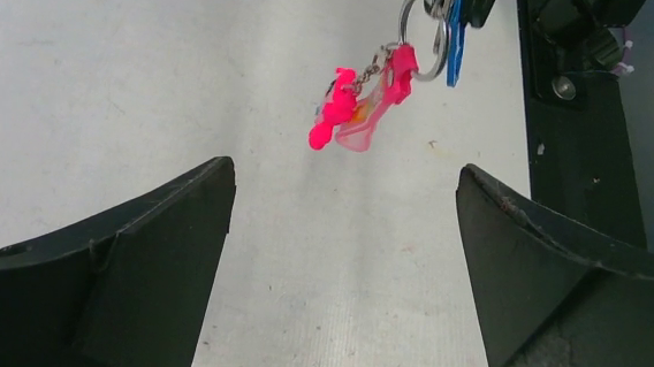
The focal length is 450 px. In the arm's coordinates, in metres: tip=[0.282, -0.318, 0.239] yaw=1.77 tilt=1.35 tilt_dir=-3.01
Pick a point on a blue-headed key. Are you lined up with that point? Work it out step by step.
Blue-headed key: at (455, 52)
Going straight down, the gripper lands at: (273, 263)
Gap right in the image ≈ 0.038 m
Gap up in the image ≈ 0.046 m
Image right, in the arm's axes = (cos(yaw), sin(yaw)) = (cos(1.77), sin(1.77)) = (-0.198, 0.980)
Image up, in the arm's axes = (-sin(yaw), cos(yaw)) = (-0.980, -0.198)
Move = gap right × image right + gap up × image up = 0.038 × (-0.198, 0.980) + 0.046 × (-0.980, -0.198) = (-0.053, 0.028) m
Target = tip + move = (0.282, -0.318) + (-0.053, 0.028) = (0.229, -0.290) m
Distance to move = √((-0.053)² + 0.028²) = 0.060 m
Lined up (within 0.02 m)? 0.060 ≥ 0.02, so no
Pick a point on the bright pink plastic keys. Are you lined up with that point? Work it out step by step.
Bright pink plastic keys: at (359, 106)
Going straight down, the gripper lands at: (273, 263)
Gap right in the image ≈ 0.022 m
Gap up in the image ≈ 0.058 m
Image right, in the arm's axes = (cos(yaw), sin(yaw)) = (cos(1.77), sin(1.77)) = (-0.198, 0.980)
Image up, in the arm's axes = (-sin(yaw), cos(yaw)) = (-0.980, -0.198)
Move = gap right × image right + gap up × image up = 0.022 × (-0.198, 0.980) + 0.058 × (-0.980, -0.198) = (-0.061, 0.010) m
Target = tip + move = (0.282, -0.318) + (-0.061, 0.010) = (0.221, -0.308) m
Distance to move = √((-0.061)² + 0.010²) = 0.062 m
Lined up (within 0.02 m)? 0.062 ≥ 0.02, so no
